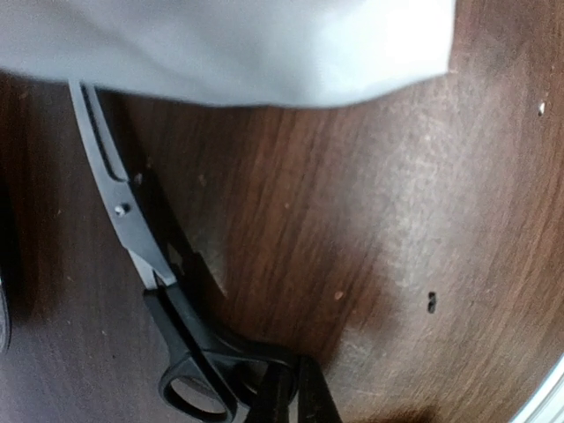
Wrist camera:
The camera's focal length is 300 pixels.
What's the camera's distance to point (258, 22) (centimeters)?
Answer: roughly 6.1 cm
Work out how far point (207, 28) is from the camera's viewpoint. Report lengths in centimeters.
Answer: roughly 6.1 cm
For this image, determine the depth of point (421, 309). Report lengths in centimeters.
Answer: roughly 8.6 cm
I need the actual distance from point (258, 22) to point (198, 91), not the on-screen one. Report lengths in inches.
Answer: roughly 0.9 in
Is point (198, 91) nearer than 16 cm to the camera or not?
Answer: yes
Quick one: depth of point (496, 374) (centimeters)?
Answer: roughly 9.2 cm
